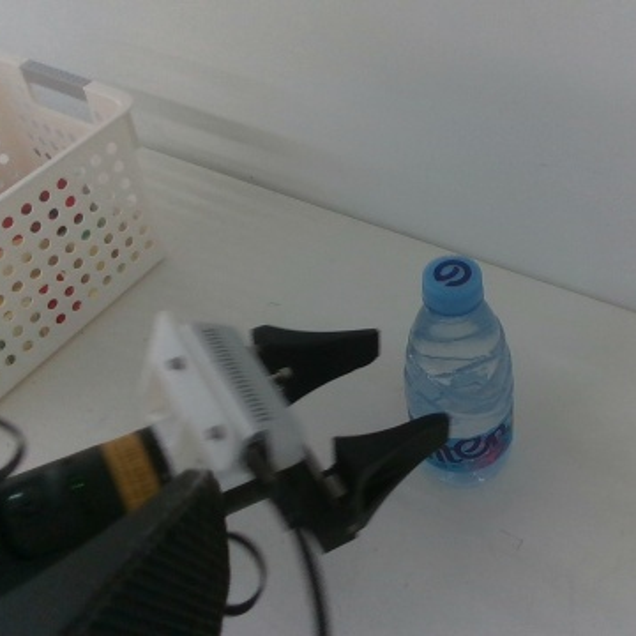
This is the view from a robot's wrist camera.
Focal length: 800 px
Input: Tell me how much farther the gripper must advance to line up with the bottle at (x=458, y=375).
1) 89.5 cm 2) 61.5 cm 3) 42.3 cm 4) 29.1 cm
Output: 4) 29.1 cm
